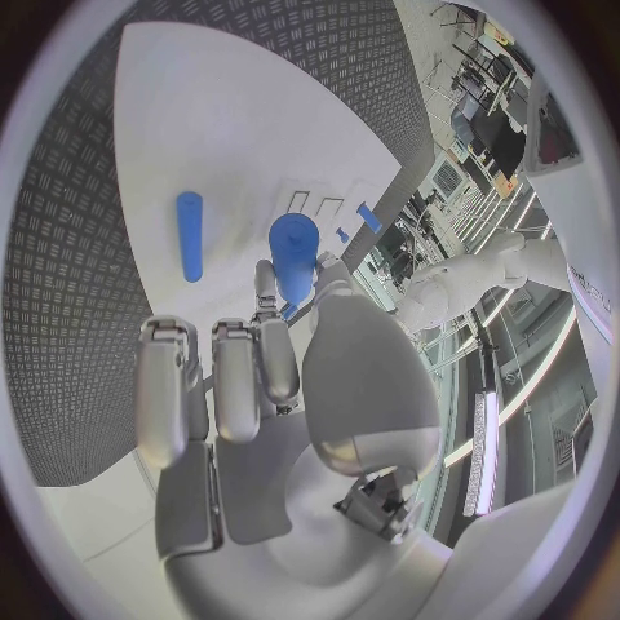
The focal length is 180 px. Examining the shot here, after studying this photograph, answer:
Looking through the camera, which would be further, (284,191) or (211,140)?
(284,191)

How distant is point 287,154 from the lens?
10.9cm

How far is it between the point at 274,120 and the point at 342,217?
185 mm

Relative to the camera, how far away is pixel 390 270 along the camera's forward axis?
174.4cm

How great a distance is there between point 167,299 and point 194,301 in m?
0.03

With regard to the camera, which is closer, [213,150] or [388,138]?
[213,150]

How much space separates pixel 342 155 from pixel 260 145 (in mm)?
99

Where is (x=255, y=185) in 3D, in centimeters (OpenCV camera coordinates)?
(-3.6, -7.2, 11.1)

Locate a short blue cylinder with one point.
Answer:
(293, 253)

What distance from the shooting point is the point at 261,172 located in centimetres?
10.6

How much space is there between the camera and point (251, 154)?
0.297 feet

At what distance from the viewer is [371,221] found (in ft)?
0.82

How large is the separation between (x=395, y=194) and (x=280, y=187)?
0.39 meters

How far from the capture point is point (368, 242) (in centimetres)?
54.9

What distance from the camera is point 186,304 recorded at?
5.56 inches

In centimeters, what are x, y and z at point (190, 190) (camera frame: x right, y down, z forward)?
(-6.6, -5.5, 7.9)

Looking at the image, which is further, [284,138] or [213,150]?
[284,138]

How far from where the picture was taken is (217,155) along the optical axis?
0.08 metres
